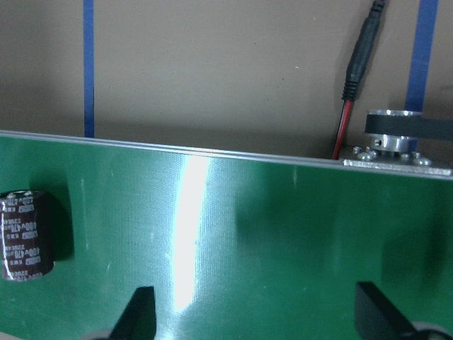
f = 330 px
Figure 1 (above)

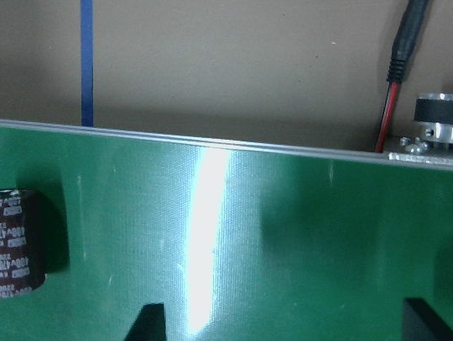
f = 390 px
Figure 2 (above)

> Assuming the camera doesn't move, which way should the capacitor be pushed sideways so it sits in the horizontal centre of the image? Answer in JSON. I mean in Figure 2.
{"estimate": "right"}
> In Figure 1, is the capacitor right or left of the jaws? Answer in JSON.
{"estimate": "left"}
